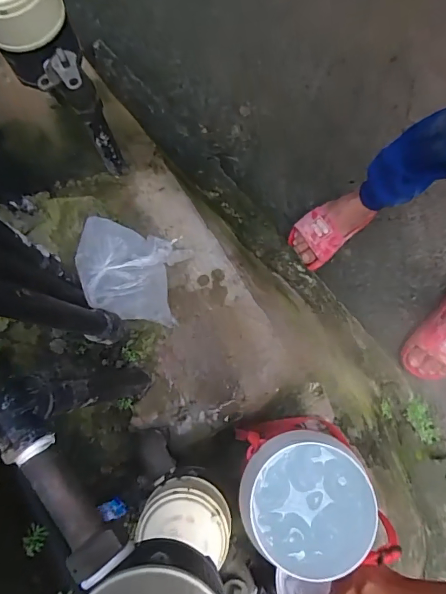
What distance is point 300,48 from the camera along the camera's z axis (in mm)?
1108

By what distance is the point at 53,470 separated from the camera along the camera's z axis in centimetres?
23.6

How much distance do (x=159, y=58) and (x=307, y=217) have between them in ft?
1.921

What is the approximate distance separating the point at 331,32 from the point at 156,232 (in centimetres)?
100.1

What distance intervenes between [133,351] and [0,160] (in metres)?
0.345

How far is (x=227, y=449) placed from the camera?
0.527 meters

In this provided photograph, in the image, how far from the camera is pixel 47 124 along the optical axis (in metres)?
0.641

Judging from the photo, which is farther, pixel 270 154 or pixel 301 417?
pixel 270 154

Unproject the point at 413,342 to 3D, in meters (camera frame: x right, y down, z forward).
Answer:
(0.397, 0.094, 0.869)

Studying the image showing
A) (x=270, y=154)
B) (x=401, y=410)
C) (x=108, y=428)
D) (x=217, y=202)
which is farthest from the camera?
(x=270, y=154)

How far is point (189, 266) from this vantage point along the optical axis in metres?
0.574

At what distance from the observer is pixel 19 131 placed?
25.01 inches

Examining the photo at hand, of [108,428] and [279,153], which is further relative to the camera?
[279,153]

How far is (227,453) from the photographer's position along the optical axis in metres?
0.528

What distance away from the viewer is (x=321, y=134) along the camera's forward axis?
1.054 m

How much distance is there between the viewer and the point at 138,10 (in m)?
1.158

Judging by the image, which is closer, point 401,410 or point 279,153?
point 401,410

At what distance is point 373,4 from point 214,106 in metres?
0.598

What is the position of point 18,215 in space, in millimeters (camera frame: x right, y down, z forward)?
(-278, -111, 568)

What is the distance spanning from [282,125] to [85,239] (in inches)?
27.66

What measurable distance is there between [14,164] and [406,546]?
765mm

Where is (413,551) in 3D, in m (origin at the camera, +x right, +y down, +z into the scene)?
(0.259, 0.347, 0.569)

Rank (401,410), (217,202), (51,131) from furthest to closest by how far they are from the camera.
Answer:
(217,202), (401,410), (51,131)
